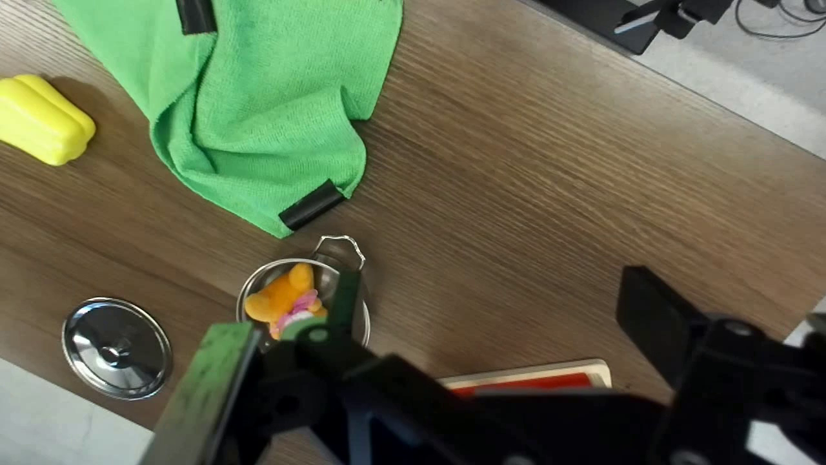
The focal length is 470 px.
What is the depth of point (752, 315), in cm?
33.8
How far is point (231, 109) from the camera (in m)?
0.335
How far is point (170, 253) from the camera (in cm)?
38.3
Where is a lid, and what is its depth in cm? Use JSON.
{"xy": [116, 343], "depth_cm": 40.9}
